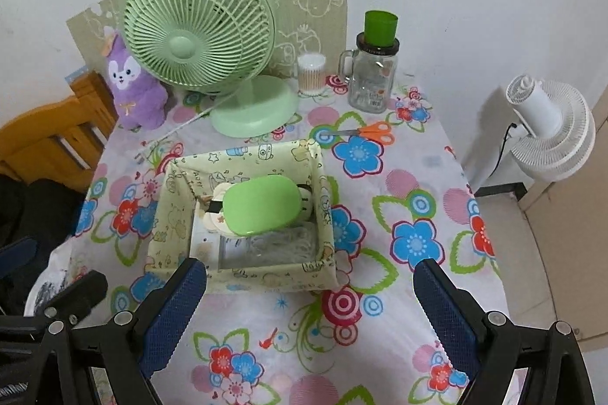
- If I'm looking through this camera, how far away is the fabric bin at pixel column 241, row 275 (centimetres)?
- 23.2 centimetres
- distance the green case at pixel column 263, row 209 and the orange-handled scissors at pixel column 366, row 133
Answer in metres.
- 0.247 metres
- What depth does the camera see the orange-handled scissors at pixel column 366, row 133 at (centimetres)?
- 45.4 centimetres
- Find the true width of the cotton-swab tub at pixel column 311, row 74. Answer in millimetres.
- 51 millimetres
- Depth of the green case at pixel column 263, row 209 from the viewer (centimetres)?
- 29.8 centimetres
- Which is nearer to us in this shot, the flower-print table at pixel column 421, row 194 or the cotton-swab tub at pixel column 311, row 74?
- The flower-print table
